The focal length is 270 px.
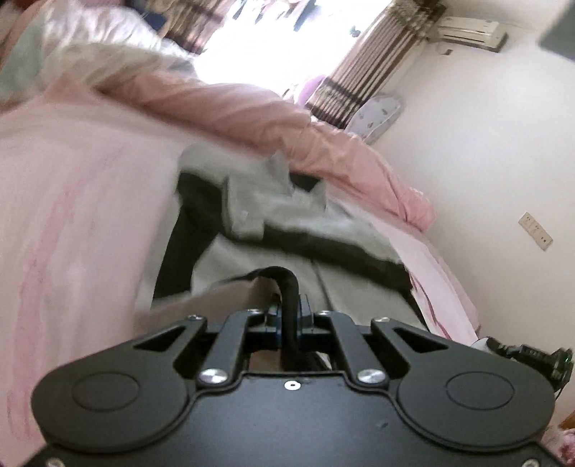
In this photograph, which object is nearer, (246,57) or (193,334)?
(193,334)

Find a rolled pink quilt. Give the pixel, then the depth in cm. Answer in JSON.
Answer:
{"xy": [251, 119], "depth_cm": 73.2}

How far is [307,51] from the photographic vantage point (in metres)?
2.490

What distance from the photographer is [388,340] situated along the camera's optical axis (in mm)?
77

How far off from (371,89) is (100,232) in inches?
104.71

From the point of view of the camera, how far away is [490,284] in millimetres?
1244

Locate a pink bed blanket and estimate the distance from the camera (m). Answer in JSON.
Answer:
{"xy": [72, 215], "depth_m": 0.233}

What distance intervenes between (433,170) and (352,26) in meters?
1.956

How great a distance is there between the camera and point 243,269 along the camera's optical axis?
33.2cm

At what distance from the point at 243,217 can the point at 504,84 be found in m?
2.202

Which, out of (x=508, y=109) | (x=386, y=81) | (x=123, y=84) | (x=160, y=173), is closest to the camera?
(x=160, y=173)

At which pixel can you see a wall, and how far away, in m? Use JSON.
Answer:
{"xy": [484, 143], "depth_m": 1.460}

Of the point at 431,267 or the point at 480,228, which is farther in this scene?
the point at 480,228

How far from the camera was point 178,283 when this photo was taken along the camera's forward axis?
0.886ft

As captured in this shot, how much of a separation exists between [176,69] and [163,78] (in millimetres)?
131

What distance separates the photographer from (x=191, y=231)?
333mm

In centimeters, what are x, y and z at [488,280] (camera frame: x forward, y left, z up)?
(126.3, -111.7, -28.4)

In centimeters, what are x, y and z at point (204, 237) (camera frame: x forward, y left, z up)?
(34.0, 12.7, -0.8)

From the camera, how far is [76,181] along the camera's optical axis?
10.65 inches

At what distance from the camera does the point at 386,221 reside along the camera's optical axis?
98.0 centimetres
